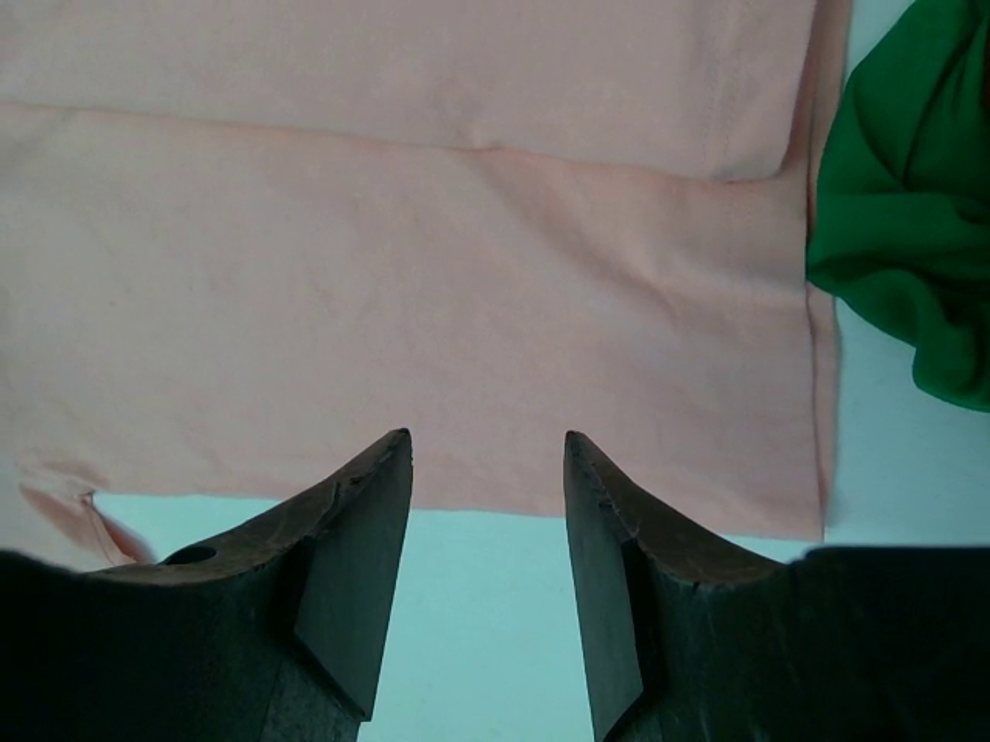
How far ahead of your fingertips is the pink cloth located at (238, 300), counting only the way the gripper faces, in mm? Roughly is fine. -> 124
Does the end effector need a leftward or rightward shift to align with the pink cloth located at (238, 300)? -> left
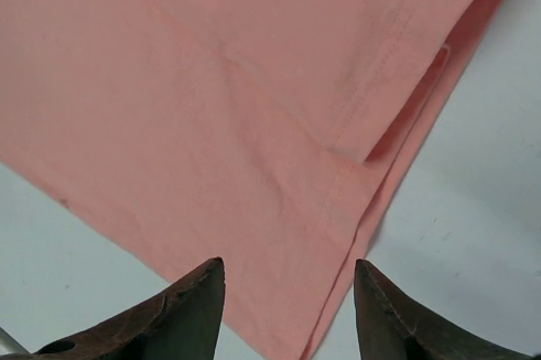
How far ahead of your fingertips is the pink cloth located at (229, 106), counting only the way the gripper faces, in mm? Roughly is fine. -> 145
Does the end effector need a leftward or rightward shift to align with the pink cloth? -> left
